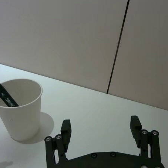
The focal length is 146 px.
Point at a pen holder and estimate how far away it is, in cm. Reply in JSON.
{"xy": [17, 108], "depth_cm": 24.2}
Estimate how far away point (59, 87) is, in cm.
48.4
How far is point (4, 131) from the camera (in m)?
0.337
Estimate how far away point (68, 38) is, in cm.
42.8
